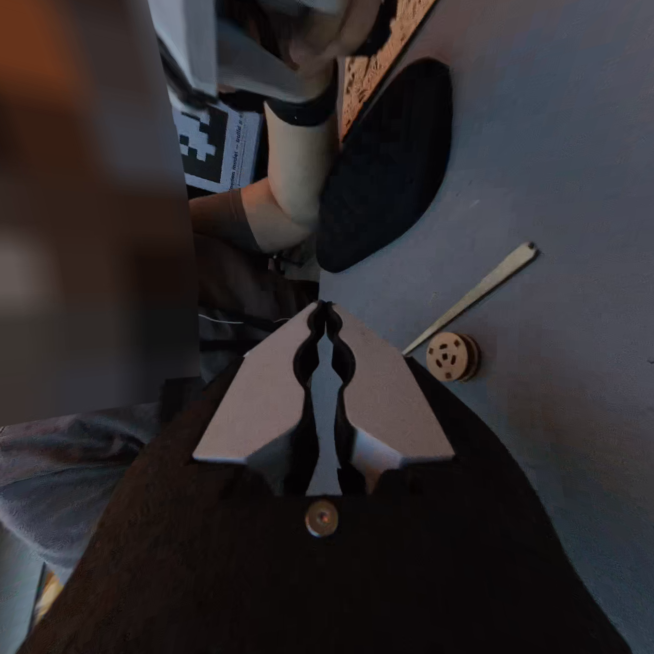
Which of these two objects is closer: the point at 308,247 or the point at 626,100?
the point at 626,100

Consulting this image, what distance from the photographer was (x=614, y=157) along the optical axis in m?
0.099

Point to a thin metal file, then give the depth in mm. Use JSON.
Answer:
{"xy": [470, 299], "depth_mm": 143}

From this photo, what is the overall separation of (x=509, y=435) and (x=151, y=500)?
13.2 cm

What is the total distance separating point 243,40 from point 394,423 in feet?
0.475

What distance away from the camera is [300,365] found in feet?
0.321

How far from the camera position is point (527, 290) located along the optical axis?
0.394ft

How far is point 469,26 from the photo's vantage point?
170mm

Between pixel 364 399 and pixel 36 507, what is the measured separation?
35.7cm

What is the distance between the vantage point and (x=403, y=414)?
2.94 inches

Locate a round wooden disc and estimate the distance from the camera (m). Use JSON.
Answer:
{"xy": [453, 357], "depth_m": 0.142}

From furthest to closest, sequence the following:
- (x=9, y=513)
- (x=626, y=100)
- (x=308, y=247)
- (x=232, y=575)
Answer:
(x=308, y=247), (x=9, y=513), (x=626, y=100), (x=232, y=575)

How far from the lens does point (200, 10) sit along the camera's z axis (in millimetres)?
61

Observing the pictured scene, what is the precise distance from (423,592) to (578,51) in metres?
0.192

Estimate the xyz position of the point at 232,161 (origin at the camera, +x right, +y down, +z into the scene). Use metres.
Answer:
(-0.232, -0.408, 0.675)

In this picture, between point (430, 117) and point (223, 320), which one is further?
point (223, 320)

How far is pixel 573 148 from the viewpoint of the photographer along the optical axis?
0.363ft

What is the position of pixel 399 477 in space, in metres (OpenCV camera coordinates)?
(0.016, 0.033, 0.060)

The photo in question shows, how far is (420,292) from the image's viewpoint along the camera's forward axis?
18.0 cm
